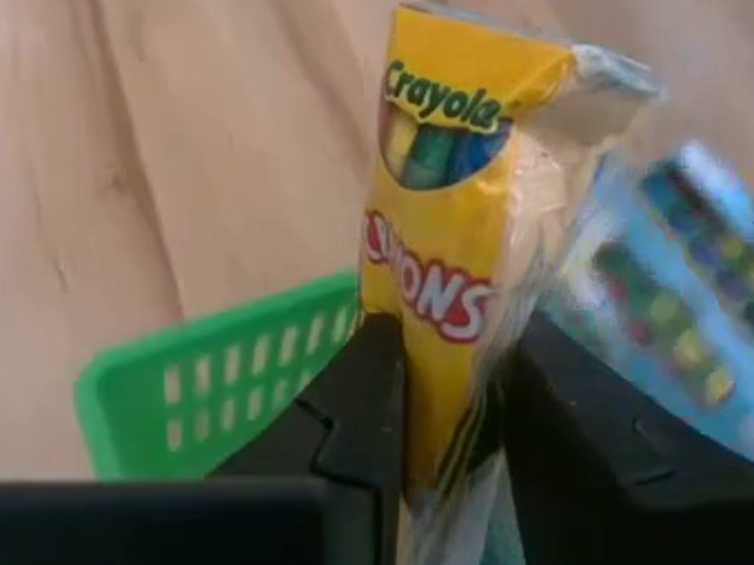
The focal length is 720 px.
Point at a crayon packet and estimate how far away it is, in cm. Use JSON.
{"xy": [511, 103], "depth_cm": 8.3}
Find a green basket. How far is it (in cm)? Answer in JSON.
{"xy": [185, 391], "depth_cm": 16.1}
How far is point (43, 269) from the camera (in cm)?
21.1
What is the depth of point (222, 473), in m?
0.061
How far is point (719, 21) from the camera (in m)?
0.389
